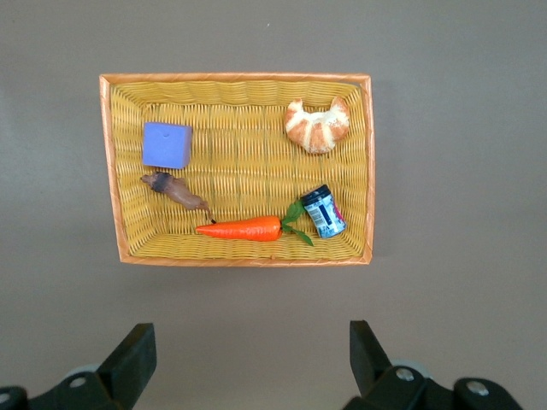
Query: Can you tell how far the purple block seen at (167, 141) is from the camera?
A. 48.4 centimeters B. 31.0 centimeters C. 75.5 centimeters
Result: A. 48.4 centimeters
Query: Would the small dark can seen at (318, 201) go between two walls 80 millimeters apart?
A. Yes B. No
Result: A. Yes
